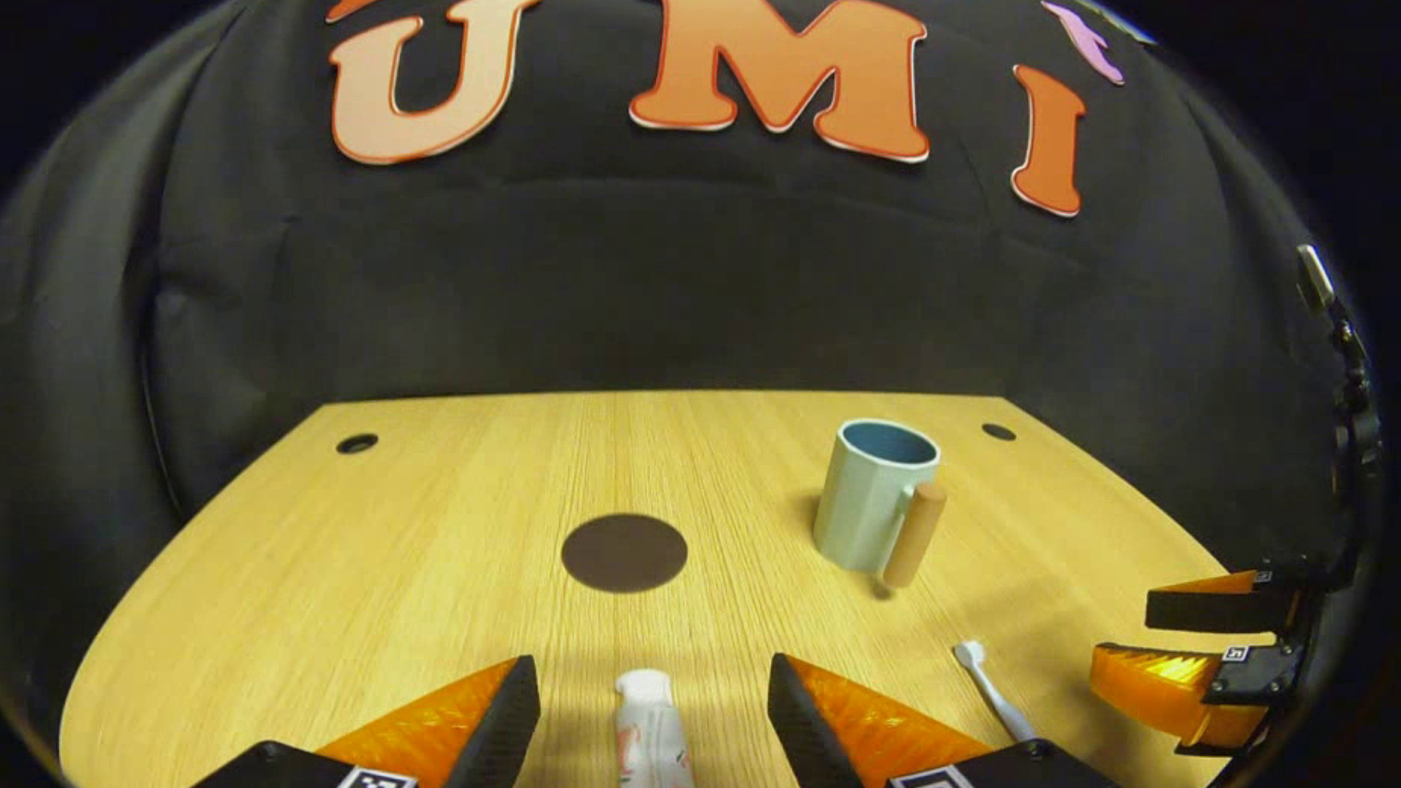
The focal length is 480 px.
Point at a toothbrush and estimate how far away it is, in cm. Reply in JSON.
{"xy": [989, 684], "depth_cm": 21.3}
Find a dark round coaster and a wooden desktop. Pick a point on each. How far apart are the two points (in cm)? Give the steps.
Dark round coaster: pixel (626, 550), depth ≈ 37.8 cm
Wooden desktop: pixel (412, 559), depth ≈ 36.2 cm
Difference across the image ≈ 17.9 cm
Depth difference = 37.8 - 36.2 = 1.6 cm
Total distance = sqrt(difference across the image^2 + depth difference^2) = sqrt(17.9^2 + 1.6^2) = 18.0 cm
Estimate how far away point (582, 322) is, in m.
0.638
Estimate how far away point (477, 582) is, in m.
0.339
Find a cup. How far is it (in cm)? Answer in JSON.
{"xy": [874, 491], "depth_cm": 29.6}
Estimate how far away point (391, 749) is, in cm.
8.1
